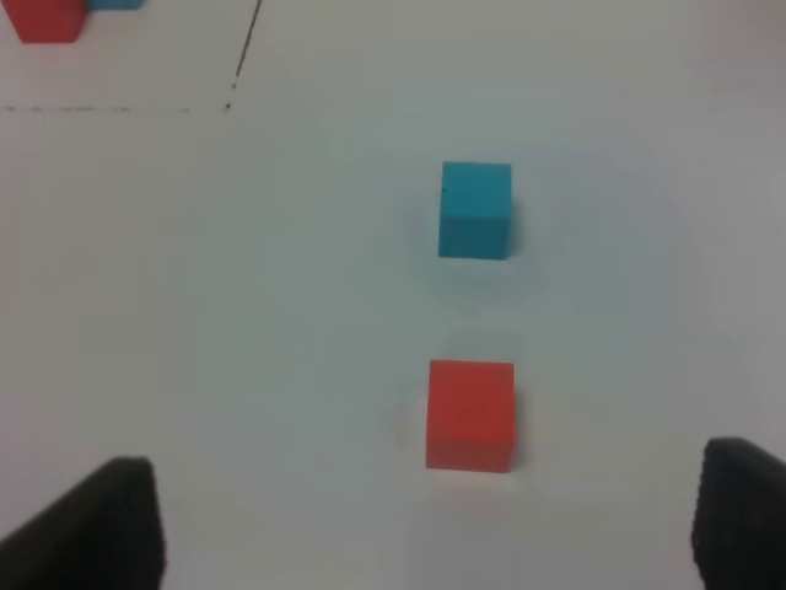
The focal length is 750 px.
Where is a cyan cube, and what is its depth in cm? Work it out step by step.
Position in the image: (475, 208)
Edges: (474, 258), (479, 163)
Span in the image = √((479 − 474)² + (258 − 163)²) = 95 px
Physical span ≈ 5.5 cm
Distance = focal length × physical span ÷ span in the image = 750 × 5.5 ÷ 95 = 43.4 cm
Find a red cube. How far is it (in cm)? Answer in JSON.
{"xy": [470, 413], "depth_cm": 34.5}
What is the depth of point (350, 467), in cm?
36.5
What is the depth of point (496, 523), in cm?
34.9
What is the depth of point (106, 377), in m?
0.394
